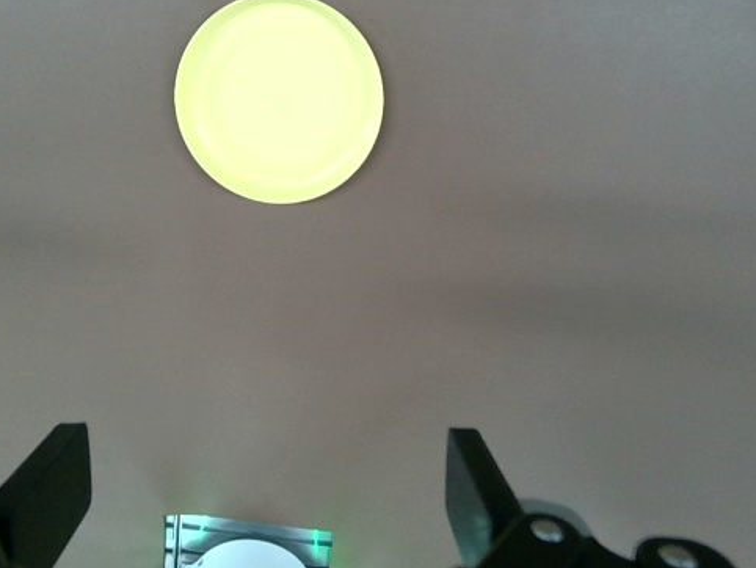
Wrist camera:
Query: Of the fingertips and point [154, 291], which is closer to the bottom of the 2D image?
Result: the fingertips
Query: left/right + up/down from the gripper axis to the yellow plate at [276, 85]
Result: left: 19mm, up: 137mm
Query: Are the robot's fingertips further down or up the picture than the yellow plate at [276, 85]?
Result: down
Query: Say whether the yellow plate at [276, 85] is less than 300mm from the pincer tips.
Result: nope
